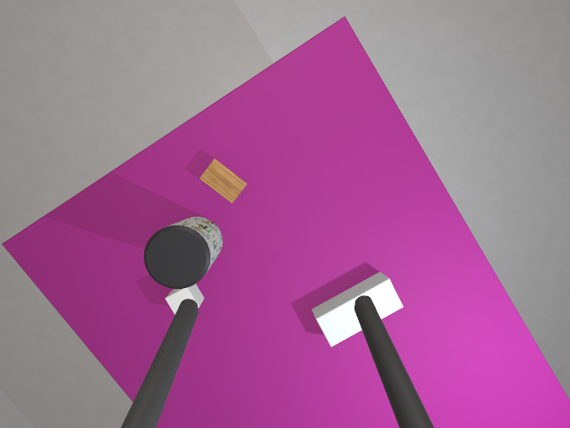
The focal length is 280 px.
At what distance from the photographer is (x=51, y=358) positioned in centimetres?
113.9

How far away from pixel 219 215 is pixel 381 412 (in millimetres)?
427

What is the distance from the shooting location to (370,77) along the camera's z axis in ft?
1.400

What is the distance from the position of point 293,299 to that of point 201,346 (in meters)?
0.161

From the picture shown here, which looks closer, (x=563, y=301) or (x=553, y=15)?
(x=553, y=15)

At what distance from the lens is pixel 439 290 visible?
46.6 centimetres

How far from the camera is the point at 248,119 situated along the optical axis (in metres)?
0.417

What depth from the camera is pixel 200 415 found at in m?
0.449

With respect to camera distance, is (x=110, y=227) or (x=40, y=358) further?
(x=40, y=358)

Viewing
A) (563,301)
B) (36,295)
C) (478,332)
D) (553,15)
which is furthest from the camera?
(563,301)

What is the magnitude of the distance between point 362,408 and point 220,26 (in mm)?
1275

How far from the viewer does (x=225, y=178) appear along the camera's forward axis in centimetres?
40.3

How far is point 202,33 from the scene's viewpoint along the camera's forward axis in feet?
3.552

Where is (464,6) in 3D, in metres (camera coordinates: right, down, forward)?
(0.740, -0.853, 1.159)

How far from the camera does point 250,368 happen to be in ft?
1.476

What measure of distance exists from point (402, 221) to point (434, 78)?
102.3 cm

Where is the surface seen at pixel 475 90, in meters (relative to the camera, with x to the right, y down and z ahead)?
(0.807, -0.523, 1.192)
